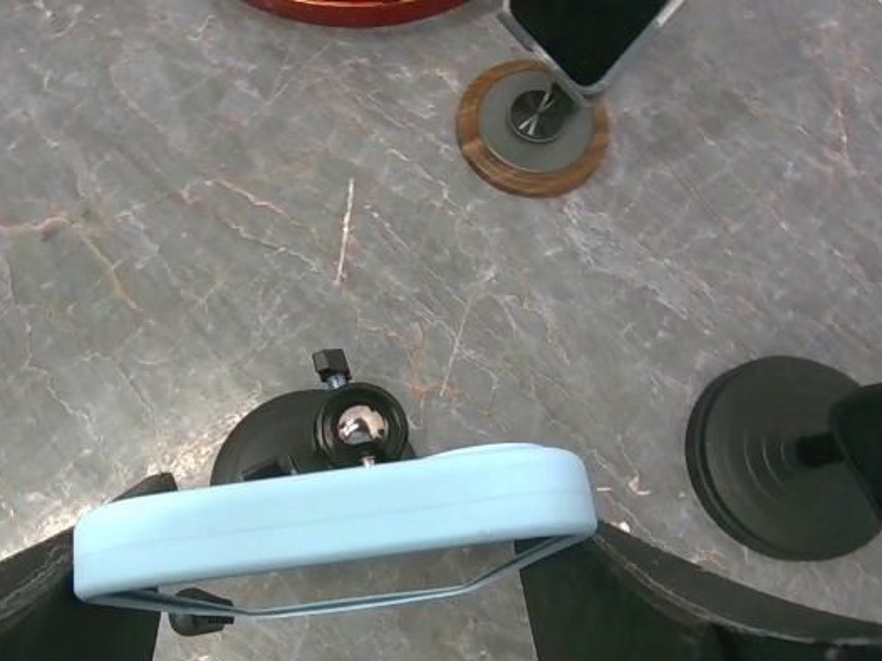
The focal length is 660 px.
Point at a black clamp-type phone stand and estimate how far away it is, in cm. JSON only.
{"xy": [788, 440], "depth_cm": 34.5}
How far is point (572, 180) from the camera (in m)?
0.392
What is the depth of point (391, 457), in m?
0.179
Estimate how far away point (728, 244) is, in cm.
39.0
